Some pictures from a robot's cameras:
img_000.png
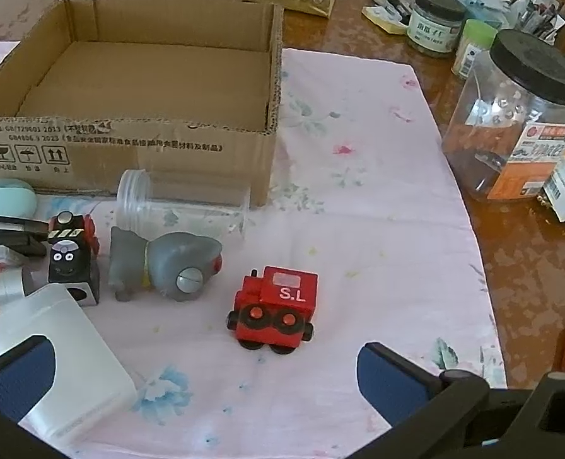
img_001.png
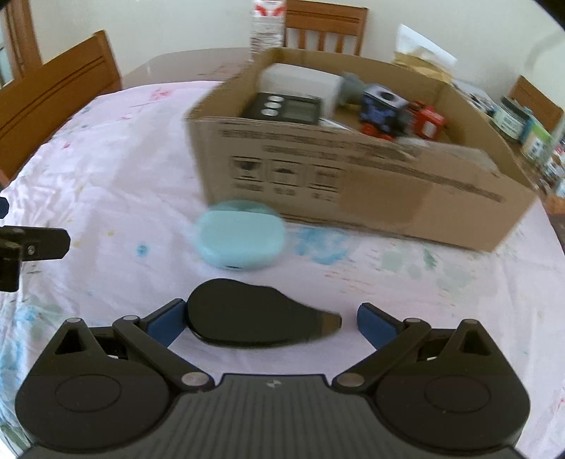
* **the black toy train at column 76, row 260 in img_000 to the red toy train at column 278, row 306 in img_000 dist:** 127 millimetres.
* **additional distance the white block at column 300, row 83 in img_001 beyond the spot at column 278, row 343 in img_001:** 111 millimetres.
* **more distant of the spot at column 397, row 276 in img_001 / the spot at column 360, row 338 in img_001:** The spot at column 397, row 276 in img_001.
